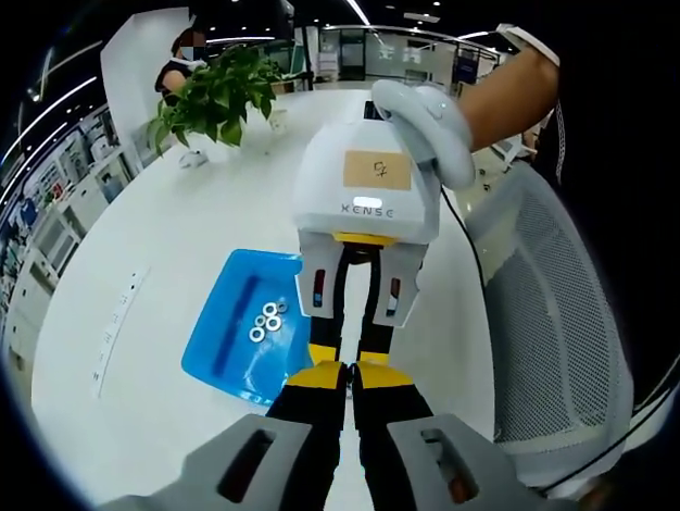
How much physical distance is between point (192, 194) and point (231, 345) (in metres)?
0.433

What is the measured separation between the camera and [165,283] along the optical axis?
307 millimetres

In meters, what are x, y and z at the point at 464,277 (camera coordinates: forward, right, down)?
(0.297, 0.179, 0.032)

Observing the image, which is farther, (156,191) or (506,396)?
(156,191)

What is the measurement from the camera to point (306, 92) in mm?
1322

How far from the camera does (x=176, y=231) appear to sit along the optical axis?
1.292 feet

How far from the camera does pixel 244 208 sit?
42.0cm

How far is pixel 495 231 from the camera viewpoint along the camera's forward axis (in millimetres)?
329

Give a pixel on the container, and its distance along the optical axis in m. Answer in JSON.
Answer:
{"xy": [229, 345], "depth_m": 0.242}

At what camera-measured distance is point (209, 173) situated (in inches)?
21.53

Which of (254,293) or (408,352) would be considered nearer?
(408,352)

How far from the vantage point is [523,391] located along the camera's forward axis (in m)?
0.174

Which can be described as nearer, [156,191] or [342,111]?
[156,191]

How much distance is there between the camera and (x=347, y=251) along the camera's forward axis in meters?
0.151

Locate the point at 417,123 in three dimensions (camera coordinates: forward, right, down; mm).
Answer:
(78, 31, -53)

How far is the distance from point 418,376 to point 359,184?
222mm

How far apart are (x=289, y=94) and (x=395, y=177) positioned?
5.747ft

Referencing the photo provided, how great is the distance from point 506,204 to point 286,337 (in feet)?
1.264
